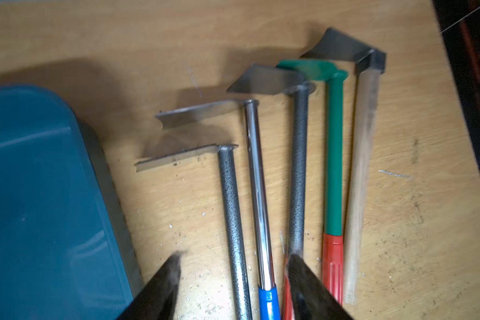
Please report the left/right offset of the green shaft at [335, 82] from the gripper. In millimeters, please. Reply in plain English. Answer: The side-to-side move that centers the gripper on the green shaft at [335, 82] is 155 millimetres to the right.
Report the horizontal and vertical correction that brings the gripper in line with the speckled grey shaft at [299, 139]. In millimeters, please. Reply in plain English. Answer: The end effector points straight at the speckled grey shaft at [299, 139] after shifting 96 millimetres to the right and 3 millimetres up.
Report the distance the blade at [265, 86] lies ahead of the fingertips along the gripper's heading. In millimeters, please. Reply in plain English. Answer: The remaining forward travel before the fingers are even with the blade at [265, 86] is 186 millimetres.
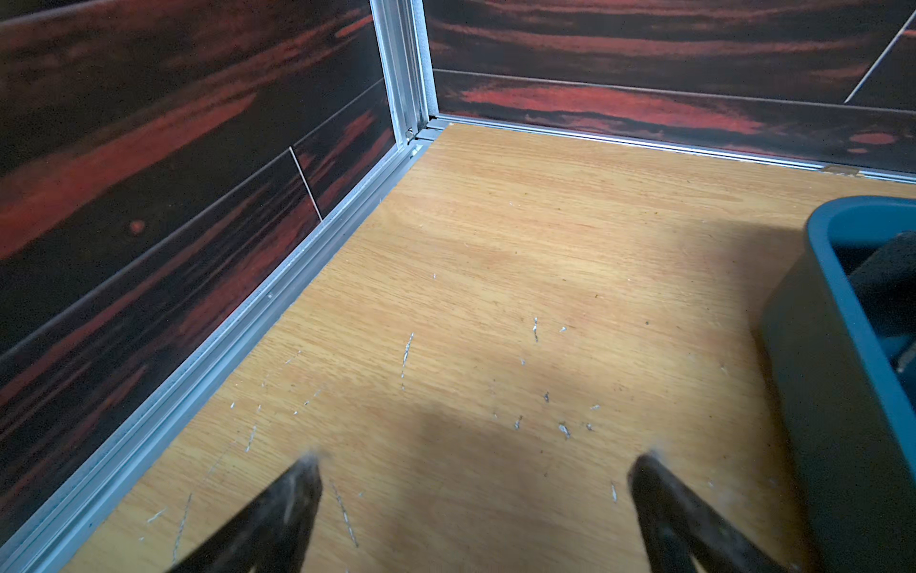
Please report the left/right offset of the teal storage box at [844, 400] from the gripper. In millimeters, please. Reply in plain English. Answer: The side-to-side move that centers the gripper on the teal storage box at [844, 400] is 157 millimetres to the right.
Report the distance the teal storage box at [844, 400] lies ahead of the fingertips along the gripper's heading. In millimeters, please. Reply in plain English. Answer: The remaining forward travel before the fingers are even with the teal storage box at [844, 400] is 37 millimetres.
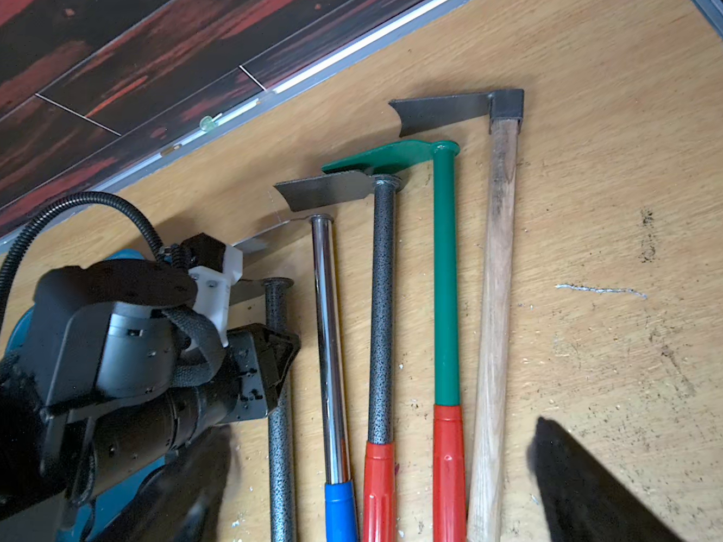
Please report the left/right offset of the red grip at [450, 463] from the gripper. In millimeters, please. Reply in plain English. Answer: The side-to-side move that centers the gripper on the red grip at [450, 463] is 61 millimetres to the right.
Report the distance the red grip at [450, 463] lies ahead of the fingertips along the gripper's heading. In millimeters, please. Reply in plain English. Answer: The remaining forward travel before the fingers are even with the red grip at [450, 463] is 122 millimetres.
